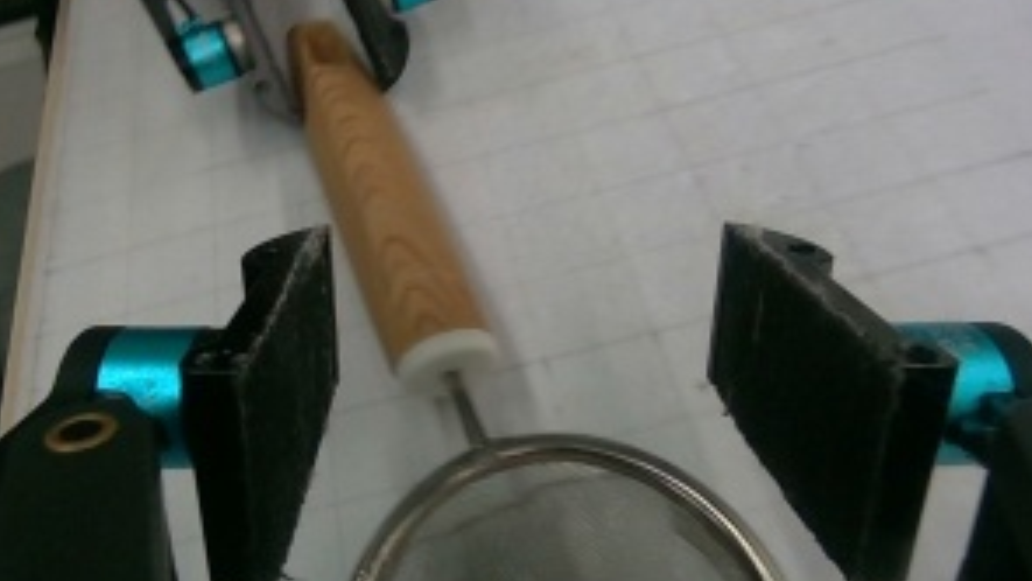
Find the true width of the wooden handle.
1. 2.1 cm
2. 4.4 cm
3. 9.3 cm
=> 1
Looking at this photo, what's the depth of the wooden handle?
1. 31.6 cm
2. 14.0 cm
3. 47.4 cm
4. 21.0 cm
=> 2
